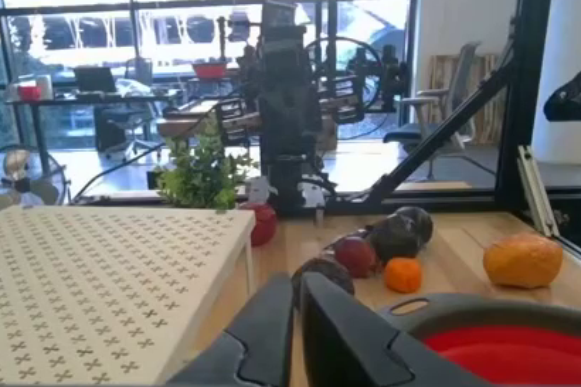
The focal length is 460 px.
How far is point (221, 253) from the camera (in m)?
0.283
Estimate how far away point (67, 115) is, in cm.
411.2
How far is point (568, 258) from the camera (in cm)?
57.0
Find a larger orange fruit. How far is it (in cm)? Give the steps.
Position in the image: (522, 260)
Edges: (483, 260), (561, 260)
Apparent size = 561 − 483 = 78 px
Real size ≈ 8.1 cm
Distance from the camera = focal length × real size ÷ apparent size = 460 × 8.1 ÷ 78 = 47.8 cm
